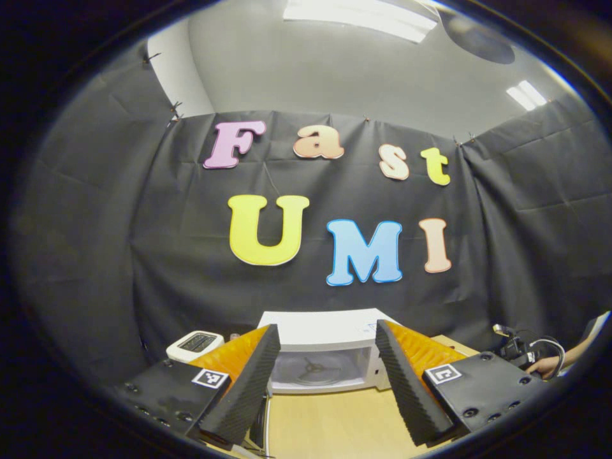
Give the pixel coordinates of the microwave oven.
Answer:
[322, 357]

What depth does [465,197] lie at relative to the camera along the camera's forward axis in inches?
38.36

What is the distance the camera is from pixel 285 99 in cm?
205.4

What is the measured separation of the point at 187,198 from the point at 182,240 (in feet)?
0.742

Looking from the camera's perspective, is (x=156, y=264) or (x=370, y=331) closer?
(x=370, y=331)

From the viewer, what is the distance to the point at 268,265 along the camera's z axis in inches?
32.32

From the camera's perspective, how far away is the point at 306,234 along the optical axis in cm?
88.2

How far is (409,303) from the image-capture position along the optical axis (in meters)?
0.820

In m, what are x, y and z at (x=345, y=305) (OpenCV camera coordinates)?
(0.167, 0.371, 0.814)

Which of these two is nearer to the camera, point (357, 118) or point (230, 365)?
point (230, 365)

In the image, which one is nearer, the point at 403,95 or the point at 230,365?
the point at 230,365

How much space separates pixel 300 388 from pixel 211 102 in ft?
10.675

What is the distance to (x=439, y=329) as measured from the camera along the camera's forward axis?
75.7 centimetres

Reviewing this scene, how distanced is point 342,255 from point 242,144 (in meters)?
0.826

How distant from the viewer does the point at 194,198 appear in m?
0.843

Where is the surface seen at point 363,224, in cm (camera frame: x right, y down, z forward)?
(26.6, -2.6, 91.4)

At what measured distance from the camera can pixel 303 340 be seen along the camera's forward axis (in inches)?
17.34

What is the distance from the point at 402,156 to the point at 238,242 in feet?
3.389
